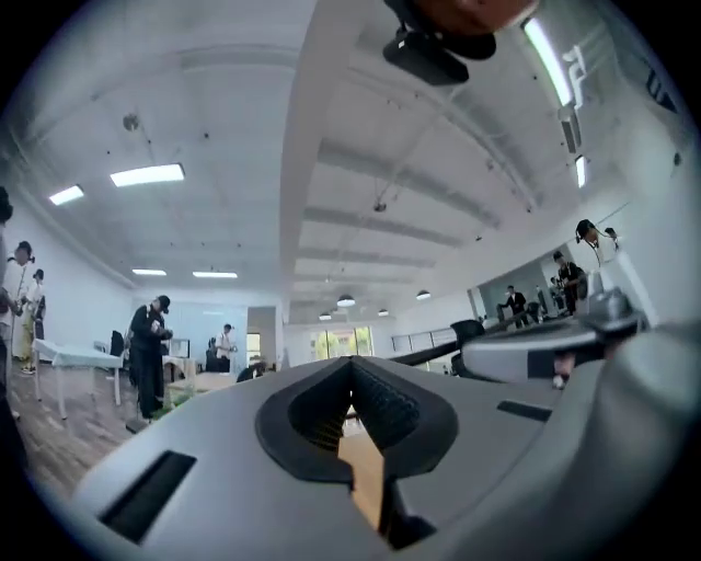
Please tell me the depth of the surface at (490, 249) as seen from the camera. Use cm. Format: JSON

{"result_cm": 475.0}

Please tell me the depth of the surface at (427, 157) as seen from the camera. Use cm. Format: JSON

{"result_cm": 232.5}

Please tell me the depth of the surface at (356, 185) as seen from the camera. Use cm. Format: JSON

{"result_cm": 293.6}

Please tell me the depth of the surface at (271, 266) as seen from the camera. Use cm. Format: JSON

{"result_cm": 530.7}

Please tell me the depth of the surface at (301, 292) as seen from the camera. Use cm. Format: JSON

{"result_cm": 701.2}

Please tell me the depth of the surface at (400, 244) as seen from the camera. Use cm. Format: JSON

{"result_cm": 509.5}

